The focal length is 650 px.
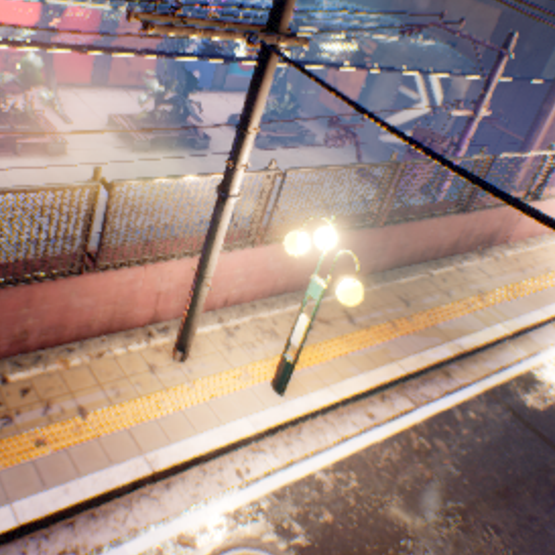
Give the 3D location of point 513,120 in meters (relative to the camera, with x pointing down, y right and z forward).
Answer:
(-8.62, 12.56, 35.27)

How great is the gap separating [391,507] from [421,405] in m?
1.95

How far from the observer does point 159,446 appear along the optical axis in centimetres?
703

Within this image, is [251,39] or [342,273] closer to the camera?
[251,39]

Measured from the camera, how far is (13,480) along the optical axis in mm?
6158

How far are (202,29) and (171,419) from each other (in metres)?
4.24

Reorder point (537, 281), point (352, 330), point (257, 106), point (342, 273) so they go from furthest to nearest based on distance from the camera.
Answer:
point (537, 281) → point (342, 273) → point (352, 330) → point (257, 106)

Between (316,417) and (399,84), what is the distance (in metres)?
27.0

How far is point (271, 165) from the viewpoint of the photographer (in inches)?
329

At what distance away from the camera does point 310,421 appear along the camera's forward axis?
8339 millimetres

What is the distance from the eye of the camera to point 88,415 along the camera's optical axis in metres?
7.04

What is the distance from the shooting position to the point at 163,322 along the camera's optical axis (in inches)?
339

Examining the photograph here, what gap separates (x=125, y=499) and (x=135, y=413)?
945 millimetres

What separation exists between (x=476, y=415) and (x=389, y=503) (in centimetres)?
242

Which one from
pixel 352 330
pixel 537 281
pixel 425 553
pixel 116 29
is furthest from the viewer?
pixel 116 29

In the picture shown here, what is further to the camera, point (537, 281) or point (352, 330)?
point (537, 281)

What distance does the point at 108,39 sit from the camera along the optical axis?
30369mm

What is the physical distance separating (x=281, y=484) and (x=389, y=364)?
9.02 feet

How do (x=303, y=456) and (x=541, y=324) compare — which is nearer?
(x=303, y=456)

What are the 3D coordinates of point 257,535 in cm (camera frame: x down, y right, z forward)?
(251, -24, 682)

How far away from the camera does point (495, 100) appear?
108ft

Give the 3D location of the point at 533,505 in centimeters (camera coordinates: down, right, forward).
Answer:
(265, 302, 844)

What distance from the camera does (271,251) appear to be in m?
9.20
